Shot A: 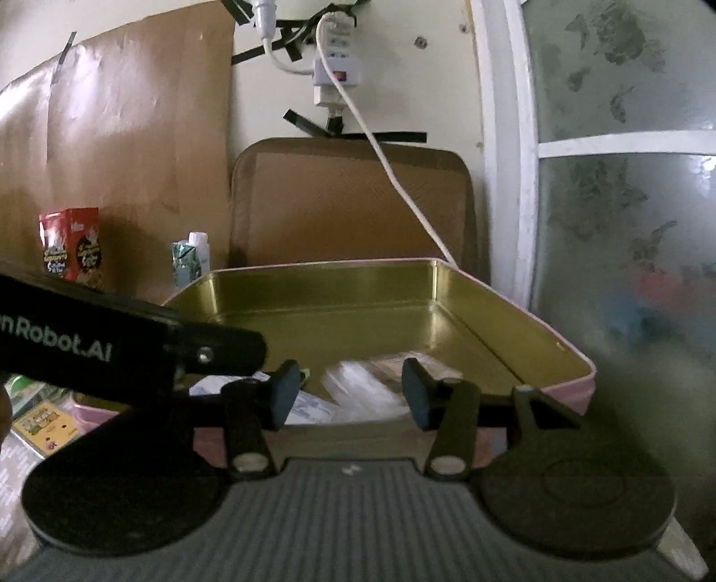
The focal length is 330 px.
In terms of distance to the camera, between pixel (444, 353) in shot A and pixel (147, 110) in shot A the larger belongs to pixel (147, 110) in shot A.
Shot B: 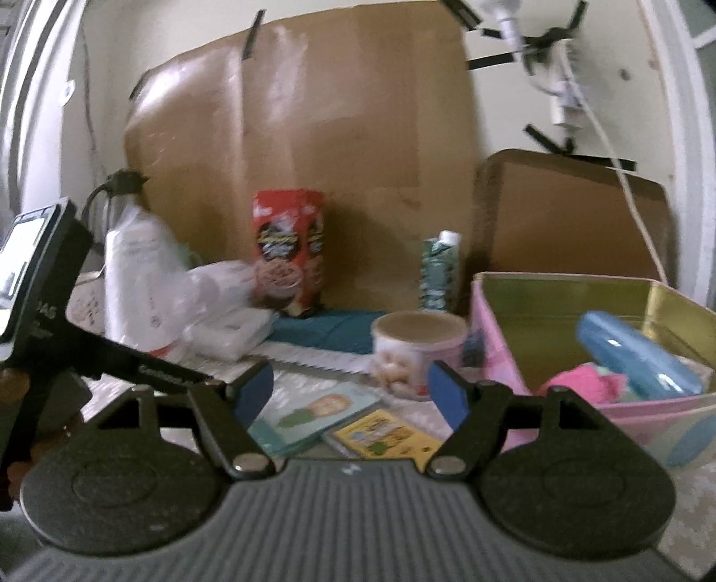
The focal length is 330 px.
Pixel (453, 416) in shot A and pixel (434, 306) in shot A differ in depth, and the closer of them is pixel (453, 416) in shot A.
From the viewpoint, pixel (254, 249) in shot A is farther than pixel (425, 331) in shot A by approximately 119 millimetres.
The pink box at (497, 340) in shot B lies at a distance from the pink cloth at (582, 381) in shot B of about 73 millimetres.
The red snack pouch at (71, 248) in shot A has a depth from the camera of 376 millimetres.
